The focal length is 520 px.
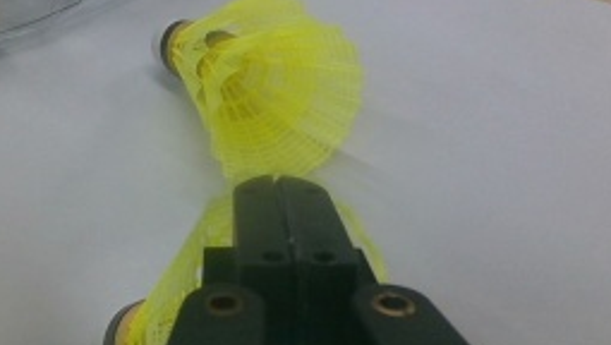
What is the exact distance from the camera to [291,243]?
89 millimetres

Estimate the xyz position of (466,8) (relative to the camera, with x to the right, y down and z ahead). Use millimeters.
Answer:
(90, -94, 316)

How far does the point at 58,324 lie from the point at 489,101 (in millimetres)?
207

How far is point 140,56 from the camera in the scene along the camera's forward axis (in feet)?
0.88

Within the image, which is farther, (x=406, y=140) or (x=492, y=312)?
(x=406, y=140)

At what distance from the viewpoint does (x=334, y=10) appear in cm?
31.1

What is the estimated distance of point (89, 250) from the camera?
0.18m

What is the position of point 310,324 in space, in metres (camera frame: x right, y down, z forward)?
(0.001, 0.024, 0.082)

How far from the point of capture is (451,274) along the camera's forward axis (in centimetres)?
18.5

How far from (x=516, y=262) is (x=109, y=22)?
0.24 meters

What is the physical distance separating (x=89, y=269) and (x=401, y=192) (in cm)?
12.1

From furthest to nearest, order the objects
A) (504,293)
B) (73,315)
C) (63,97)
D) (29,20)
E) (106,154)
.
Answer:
1. (29,20)
2. (63,97)
3. (106,154)
4. (504,293)
5. (73,315)

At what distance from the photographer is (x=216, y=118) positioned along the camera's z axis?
0.21m

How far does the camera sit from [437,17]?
1.010 feet

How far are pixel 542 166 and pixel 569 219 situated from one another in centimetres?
2.8

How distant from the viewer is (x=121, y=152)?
0.714ft

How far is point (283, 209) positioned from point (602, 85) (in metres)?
0.23

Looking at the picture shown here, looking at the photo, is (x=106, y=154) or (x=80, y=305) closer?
(x=80, y=305)

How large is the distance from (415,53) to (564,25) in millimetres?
88

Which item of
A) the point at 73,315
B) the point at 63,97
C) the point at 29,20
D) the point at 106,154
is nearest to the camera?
the point at 73,315

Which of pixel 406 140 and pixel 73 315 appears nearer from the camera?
pixel 73 315

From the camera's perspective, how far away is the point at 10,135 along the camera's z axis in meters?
0.22

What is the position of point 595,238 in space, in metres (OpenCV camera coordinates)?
(0.102, 0.024, 0.201)
